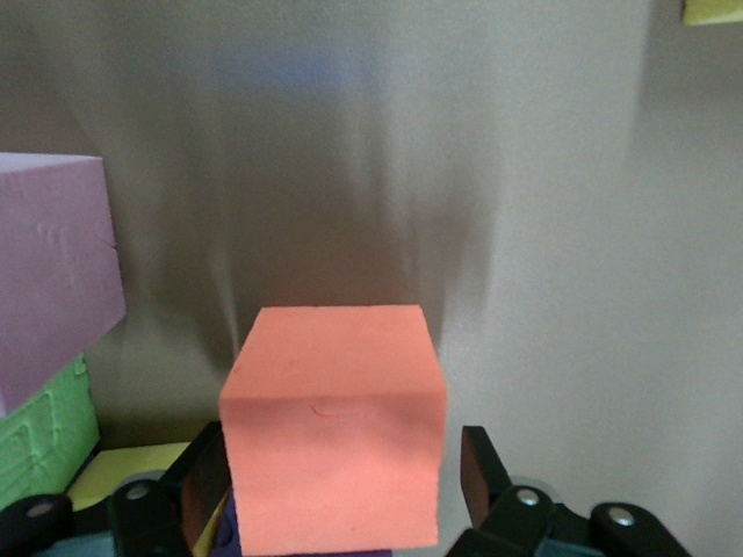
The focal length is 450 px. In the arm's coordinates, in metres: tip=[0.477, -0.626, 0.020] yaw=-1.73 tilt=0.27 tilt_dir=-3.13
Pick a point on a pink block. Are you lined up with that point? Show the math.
Pink block: at (60, 279)
Going straight down, the gripper lands at: (346, 453)
Error right in the picture: about -0.081 m
Error up in the picture: about 0.073 m
Picture right, in the arm's axes = (cos(yaw), sin(yaw)) = (cos(-1.73), sin(-1.73)) = (-0.159, -0.987)
Picture up, in the arm's axes = (-sin(yaw), cos(yaw)) = (0.987, -0.159)
Move = error right * picture right + error up * picture up = -0.081 * (-0.159, -0.987) + 0.073 * (0.987, -0.159) = (0.085, 0.068) m
Goal = tip + move = (0.477, -0.626) + (0.085, 0.068) = (0.562, -0.558) m
Distance to move = sqrt(0.085^2 + 0.068^2) = 0.109 m
Lined up (within 0.02 m)? 0.109 >= 0.02, so no
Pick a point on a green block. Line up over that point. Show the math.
Green block: at (50, 435)
Going straight down, the gripper lands at: (346, 453)
Error right in the picture: about -0.104 m
Error up in the picture: about 0.013 m
Picture right, in the arm's axes = (cos(yaw), sin(yaw)) = (cos(-1.73), sin(-1.73)) = (-0.159, -0.987)
Picture up, in the arm's axes = (-sin(yaw), cos(yaw)) = (0.987, -0.159)
Move = error right * picture right + error up * picture up = -0.104 * (-0.159, -0.987) + 0.013 * (0.987, -0.159) = (0.029, 0.101) m
Goal = tip + move = (0.477, -0.626) + (0.029, 0.101) = (0.506, -0.525) m
Distance to move = sqrt(0.029^2 + 0.101^2) = 0.105 m
Lined up before moving (within 0.02 m)? 0.105 >= 0.02, so no
